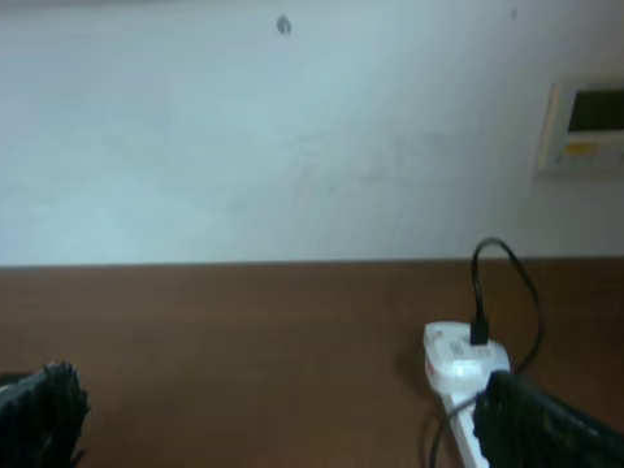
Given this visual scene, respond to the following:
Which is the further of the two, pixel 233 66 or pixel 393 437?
pixel 233 66

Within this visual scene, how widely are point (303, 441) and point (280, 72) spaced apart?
427 mm

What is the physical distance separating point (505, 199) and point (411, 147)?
0.162 metres

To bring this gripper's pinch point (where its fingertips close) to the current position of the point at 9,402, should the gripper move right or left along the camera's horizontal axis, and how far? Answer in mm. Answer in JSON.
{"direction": "left", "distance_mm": 46}

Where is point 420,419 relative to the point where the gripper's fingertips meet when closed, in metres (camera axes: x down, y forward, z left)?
(0.136, 0.301, -0.106)

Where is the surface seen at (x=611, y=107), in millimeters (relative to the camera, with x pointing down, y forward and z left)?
(-163, 561, -383)

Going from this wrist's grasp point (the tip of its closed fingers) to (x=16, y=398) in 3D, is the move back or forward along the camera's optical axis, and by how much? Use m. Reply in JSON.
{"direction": "back", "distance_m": 0.024}

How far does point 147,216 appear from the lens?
2.045 ft

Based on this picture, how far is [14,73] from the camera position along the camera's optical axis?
0.529 m

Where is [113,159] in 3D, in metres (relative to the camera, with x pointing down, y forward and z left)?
(-0.107, 0.583, 0.283)

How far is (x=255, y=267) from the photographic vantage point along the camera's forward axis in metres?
0.650

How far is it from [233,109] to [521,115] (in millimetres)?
382

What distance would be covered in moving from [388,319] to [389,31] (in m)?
0.355

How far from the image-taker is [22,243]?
25.13 inches

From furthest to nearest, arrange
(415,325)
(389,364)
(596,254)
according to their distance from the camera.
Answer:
(596,254) → (415,325) → (389,364)

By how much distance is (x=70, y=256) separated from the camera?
650 millimetres

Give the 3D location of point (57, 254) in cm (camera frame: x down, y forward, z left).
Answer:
(3.2, 64.8, 40.7)

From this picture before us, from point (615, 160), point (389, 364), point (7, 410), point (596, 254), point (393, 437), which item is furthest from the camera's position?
point (596, 254)

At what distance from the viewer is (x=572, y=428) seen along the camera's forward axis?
0.070 metres

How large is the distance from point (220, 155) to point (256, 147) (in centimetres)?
5.3

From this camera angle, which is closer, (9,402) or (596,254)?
(9,402)

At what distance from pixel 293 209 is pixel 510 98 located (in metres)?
0.324

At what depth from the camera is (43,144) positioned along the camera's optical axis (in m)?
0.571

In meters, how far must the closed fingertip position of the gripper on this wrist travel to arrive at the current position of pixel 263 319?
0.446

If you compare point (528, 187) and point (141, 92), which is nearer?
point (141, 92)

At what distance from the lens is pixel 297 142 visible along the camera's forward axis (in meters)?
0.580

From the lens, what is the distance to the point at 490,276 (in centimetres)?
62.2
